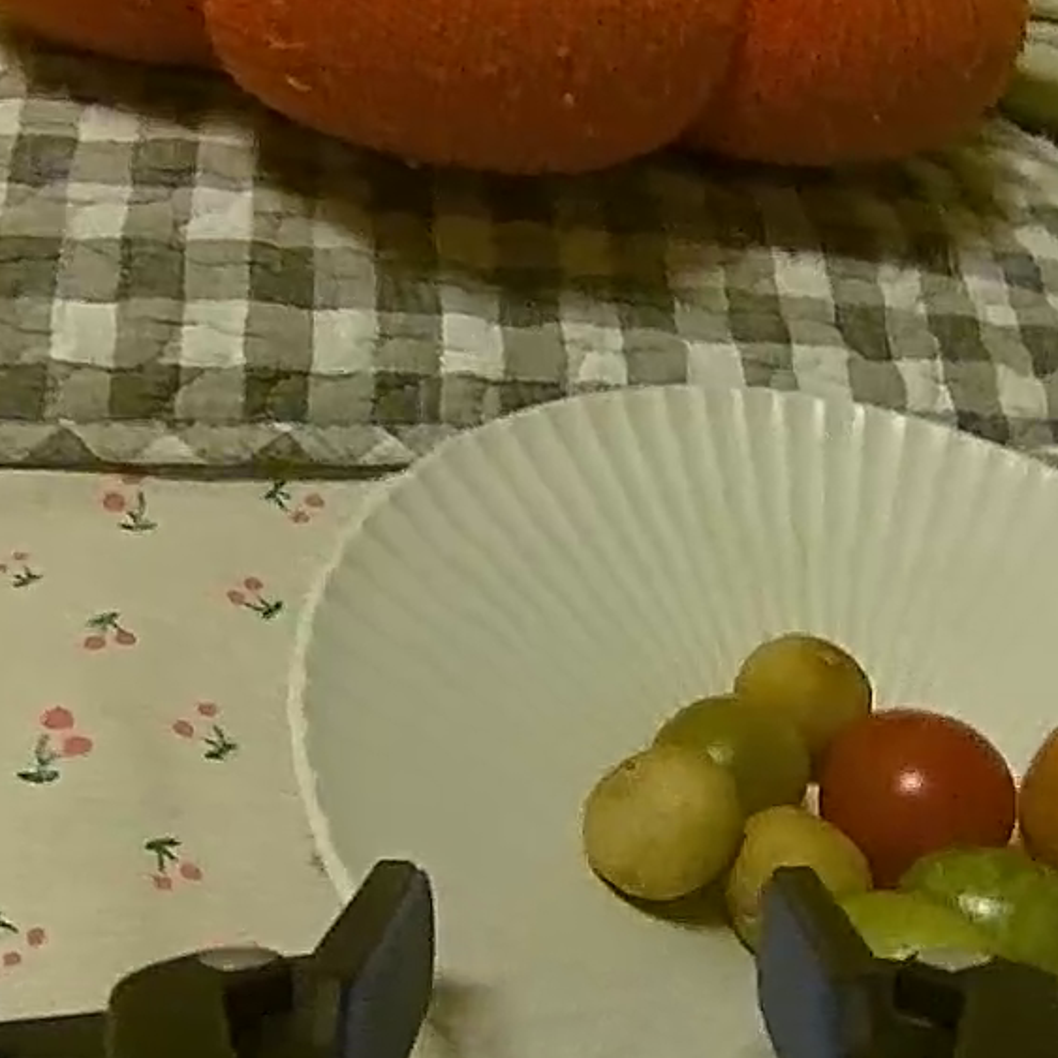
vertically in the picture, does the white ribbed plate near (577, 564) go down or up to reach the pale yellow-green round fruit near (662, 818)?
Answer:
down
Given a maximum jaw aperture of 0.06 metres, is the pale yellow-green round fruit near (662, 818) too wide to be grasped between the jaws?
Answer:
no
